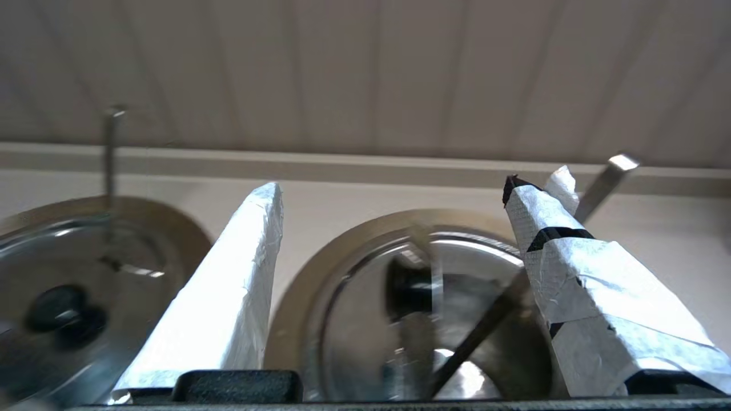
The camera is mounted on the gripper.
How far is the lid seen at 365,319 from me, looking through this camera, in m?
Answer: Approximately 0.272m.
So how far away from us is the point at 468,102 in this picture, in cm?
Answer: Approximately 35.2cm.
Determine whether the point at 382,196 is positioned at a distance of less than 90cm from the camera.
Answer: Yes.
